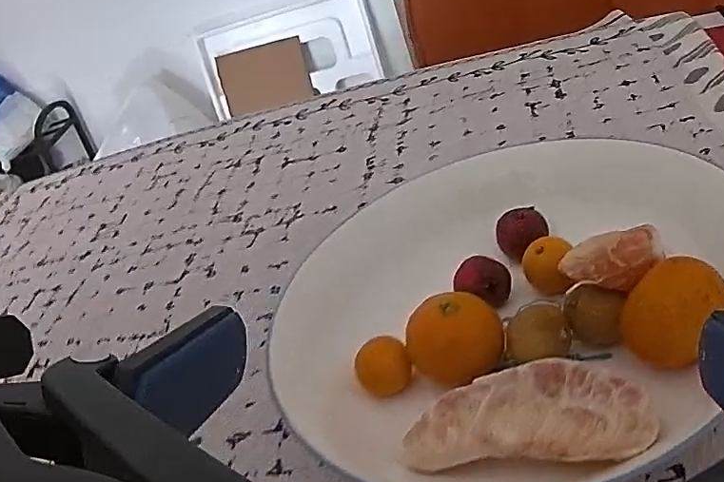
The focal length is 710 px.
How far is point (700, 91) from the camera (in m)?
0.43
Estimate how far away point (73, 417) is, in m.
0.07
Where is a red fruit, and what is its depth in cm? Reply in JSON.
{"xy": [482, 278], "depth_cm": 29.9}
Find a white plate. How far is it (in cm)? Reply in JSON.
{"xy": [402, 247], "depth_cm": 33.5}
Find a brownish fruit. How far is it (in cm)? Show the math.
Location: (593, 312)
Edge pixels: (589, 345), (596, 285)
Size in pixels = √((596 − 589)² + (345 − 285)²) = 60 px
True size ≈ 2.3 cm
Distance from the camera = focal length × true size ÷ size in pixels = 710 × 2.3 ÷ 60 = 27.2 cm
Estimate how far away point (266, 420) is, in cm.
28.1
